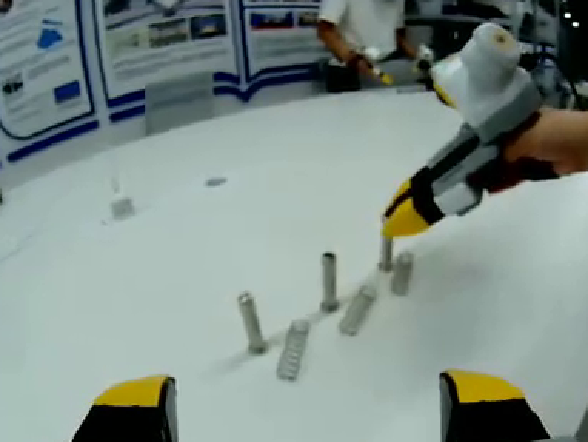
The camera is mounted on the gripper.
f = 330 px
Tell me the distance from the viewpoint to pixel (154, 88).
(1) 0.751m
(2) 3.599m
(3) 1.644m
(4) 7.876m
(3)
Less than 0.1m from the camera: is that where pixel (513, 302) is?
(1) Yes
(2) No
(2)
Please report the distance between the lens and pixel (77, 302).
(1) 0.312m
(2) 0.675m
(1)
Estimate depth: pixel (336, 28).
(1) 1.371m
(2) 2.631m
(1)
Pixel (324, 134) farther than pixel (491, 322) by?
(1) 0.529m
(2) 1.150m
(1)
